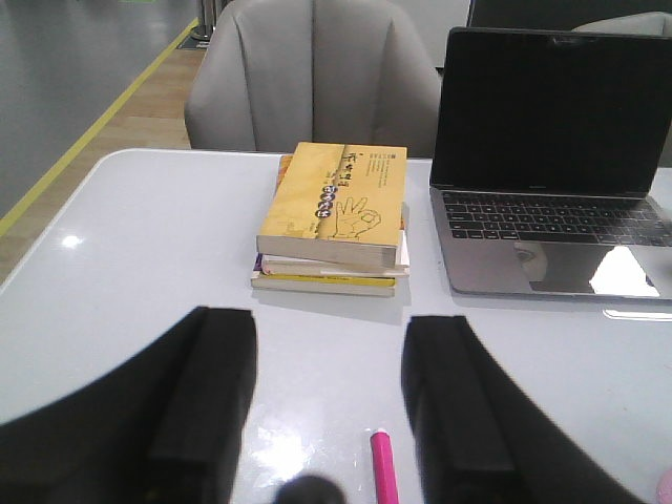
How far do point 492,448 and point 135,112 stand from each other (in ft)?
9.471

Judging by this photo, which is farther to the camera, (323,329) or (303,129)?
(303,129)

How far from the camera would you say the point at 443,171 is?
703 mm

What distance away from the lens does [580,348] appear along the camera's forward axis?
1.642 feet

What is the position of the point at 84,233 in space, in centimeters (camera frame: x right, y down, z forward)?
(-30.1, 0.6, 61.8)

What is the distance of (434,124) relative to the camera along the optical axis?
0.936 metres

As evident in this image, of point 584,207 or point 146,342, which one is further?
point 584,207

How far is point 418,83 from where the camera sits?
3.120 ft

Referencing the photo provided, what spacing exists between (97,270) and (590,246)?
1.859ft

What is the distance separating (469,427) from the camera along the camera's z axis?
77mm

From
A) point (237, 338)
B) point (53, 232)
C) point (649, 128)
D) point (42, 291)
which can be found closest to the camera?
point (237, 338)

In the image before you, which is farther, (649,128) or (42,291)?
(649,128)

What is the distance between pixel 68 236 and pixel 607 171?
69.2 cm

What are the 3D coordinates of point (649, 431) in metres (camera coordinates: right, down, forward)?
(0.260, 0.168, 0.431)

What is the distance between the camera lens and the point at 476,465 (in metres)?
0.070

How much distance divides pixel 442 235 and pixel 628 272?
0.676ft

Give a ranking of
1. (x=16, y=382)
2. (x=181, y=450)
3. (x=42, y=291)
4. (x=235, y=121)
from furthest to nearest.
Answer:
(x=235, y=121) > (x=42, y=291) > (x=16, y=382) > (x=181, y=450)

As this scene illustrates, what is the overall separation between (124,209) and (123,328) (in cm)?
20.9

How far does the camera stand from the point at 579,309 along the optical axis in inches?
21.34

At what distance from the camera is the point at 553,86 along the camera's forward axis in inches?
25.51

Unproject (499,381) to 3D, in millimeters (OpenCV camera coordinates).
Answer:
(28, 26, 89)

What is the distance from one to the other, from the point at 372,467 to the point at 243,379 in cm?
34.5

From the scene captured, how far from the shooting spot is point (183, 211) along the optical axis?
662 mm
